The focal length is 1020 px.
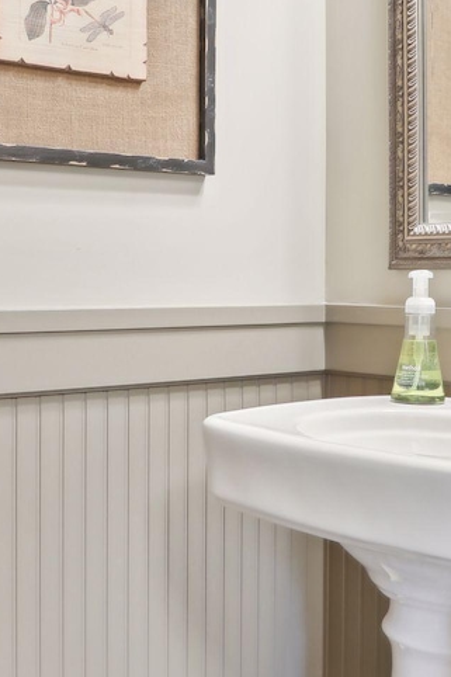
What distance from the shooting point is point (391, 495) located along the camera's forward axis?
1.01 metres

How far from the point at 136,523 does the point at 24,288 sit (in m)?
0.39

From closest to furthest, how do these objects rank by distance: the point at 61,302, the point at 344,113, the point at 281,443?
the point at 281,443
the point at 61,302
the point at 344,113

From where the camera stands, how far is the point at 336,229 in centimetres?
173

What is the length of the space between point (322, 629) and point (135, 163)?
0.86 metres

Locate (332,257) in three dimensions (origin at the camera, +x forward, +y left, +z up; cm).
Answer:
(174, -18, 14)

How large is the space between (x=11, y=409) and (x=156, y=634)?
0.42 meters

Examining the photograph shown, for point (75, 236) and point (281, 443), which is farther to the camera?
point (75, 236)

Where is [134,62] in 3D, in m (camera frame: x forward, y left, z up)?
(1.47, 0.13, 0.40)

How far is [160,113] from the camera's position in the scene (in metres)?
1.51

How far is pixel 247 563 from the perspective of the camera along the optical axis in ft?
5.43

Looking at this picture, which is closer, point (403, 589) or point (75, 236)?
point (403, 589)

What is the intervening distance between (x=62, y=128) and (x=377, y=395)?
0.65 metres

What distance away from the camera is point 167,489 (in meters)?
1.54

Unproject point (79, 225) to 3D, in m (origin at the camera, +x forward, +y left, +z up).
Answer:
(1.44, 0.21, 0.16)

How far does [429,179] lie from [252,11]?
401 mm

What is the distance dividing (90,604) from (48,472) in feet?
0.67

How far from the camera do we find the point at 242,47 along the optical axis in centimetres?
162

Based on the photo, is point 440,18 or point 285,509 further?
point 440,18

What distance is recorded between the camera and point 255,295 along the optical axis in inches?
64.9

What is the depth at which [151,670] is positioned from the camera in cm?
153

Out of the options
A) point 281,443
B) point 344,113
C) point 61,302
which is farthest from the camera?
point 344,113

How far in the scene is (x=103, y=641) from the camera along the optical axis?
1.48m
